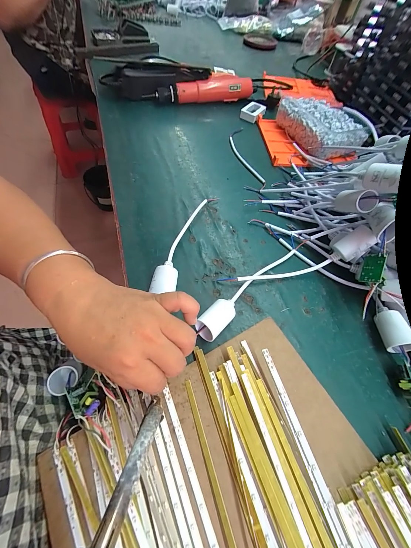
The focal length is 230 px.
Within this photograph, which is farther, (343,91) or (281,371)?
(343,91)

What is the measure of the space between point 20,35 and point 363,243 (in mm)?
1528

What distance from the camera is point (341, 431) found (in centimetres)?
22.3

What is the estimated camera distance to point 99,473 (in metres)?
0.19

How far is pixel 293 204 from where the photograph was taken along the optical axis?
373 millimetres

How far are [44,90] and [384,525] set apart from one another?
1.72 metres

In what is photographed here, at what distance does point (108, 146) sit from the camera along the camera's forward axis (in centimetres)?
43.0

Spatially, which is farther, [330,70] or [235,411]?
[330,70]

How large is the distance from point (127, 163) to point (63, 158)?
127.6 centimetres

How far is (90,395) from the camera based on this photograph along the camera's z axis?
213 millimetres

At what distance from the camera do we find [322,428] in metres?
0.22

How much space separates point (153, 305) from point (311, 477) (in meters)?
0.20

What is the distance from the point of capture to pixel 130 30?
689 millimetres

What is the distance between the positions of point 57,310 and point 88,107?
1.40 m

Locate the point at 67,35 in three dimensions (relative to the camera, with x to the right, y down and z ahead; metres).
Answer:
(-0.633, -1.090, 1.032)

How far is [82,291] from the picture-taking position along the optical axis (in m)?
0.19

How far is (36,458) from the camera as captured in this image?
0.20 meters

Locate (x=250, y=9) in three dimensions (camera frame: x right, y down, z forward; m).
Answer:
(0.163, -0.967, 0.825)

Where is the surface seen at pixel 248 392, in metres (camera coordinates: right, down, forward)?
(0.041, 0.115, 0.218)

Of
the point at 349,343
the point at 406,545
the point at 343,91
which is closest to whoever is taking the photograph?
the point at 406,545

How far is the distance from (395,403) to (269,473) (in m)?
0.16

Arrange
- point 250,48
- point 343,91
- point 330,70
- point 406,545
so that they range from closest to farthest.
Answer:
point 406,545 < point 343,91 < point 330,70 < point 250,48

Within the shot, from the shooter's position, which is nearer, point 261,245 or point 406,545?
point 406,545
